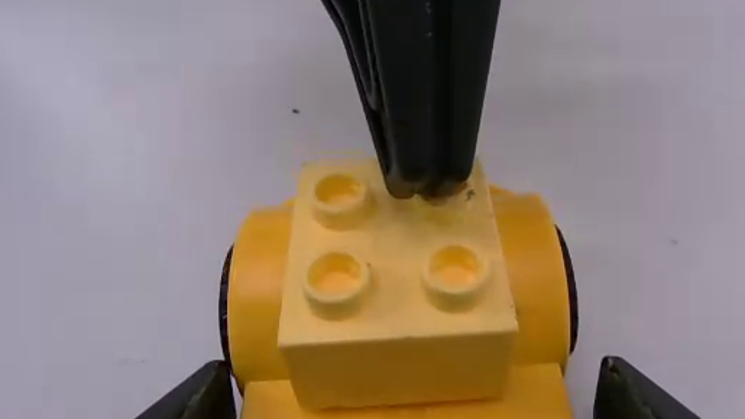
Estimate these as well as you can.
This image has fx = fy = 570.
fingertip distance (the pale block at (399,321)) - 1 in
